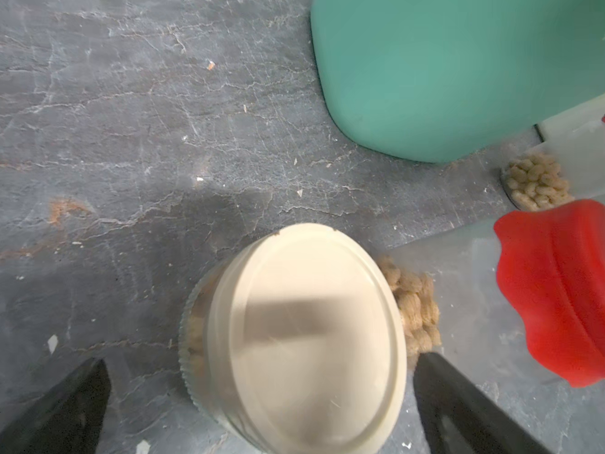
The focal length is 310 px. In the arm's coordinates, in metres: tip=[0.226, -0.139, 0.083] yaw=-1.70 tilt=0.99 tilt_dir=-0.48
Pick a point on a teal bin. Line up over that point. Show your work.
Teal bin: at (455, 58)
Where the gripper would land: (257, 377)
Offset right in the picture ≈ 0.118 m
Offset up in the picture ≈ 0.158 m
Picture right, in the arm's axes = (cos(yaw), sin(yaw)) = (cos(-1.70), sin(-1.70)) = (-0.129, -0.992)
Picture up, in the arm's axes = (-sin(yaw), cos(yaw)) = (0.992, -0.129)
Move = offset right * picture right + offset up * picture up = 0.118 * (-0.129, -0.992) + 0.158 * (0.992, -0.129) = (0.142, -0.137) m
Target = tip + move = (0.226, -0.139) + (0.142, -0.137) = (0.368, -0.276) m
Distance to move = sqrt(0.142^2 + (-0.137)^2) = 0.197 m
Lined up already (within 0.02 m)? 0.197 >= 0.02, so no
